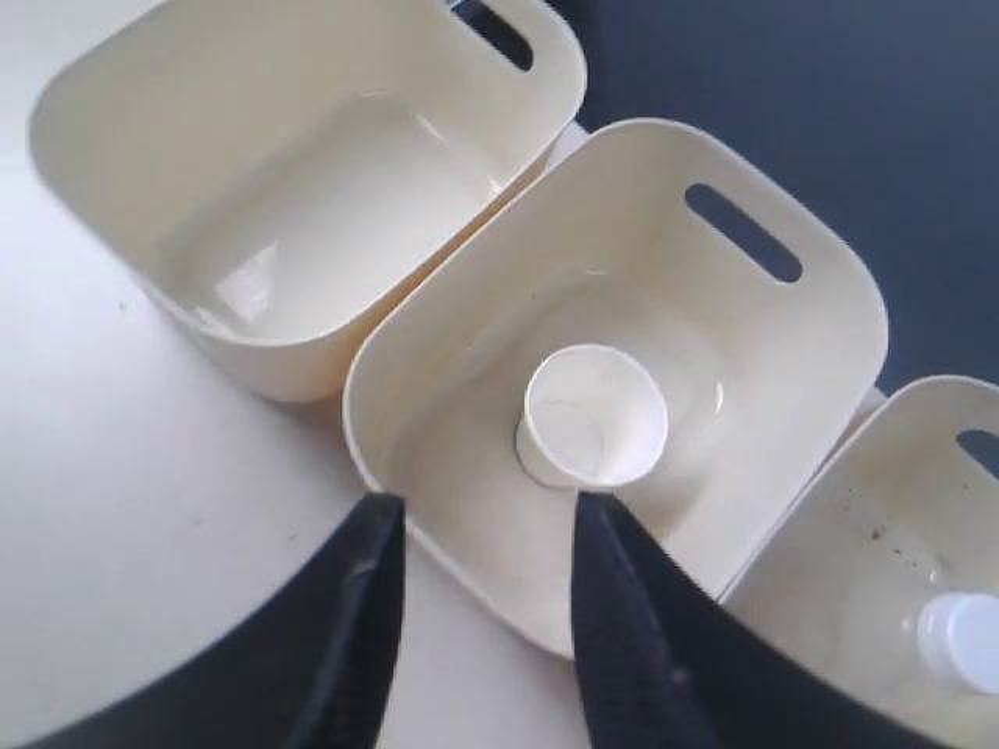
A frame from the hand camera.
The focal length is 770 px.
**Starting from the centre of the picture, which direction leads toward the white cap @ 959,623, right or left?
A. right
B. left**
A

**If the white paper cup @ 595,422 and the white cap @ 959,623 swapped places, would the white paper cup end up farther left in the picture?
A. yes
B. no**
B

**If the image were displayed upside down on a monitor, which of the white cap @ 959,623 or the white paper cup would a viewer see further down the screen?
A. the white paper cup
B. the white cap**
A

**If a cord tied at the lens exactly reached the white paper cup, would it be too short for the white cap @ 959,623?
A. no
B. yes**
A

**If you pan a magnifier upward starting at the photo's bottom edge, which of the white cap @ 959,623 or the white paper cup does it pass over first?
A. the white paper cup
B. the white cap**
B

